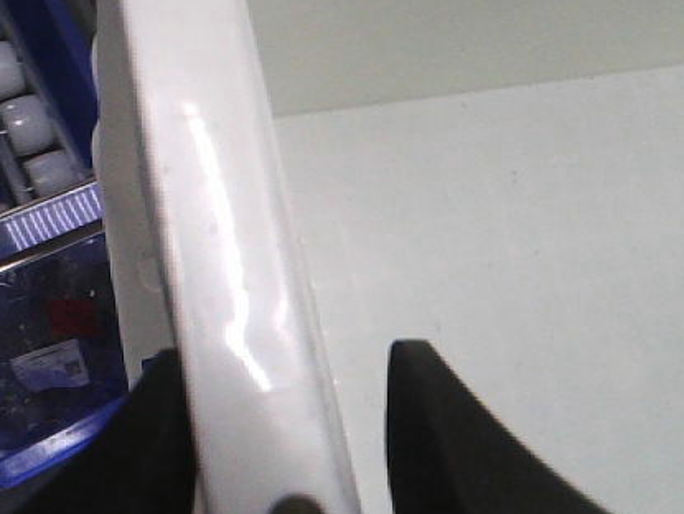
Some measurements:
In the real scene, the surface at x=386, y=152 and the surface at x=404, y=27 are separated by 0.063 m, point to point.
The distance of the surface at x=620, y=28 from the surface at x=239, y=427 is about 0.293 m.
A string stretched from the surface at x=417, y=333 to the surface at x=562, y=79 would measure 0.132 m.
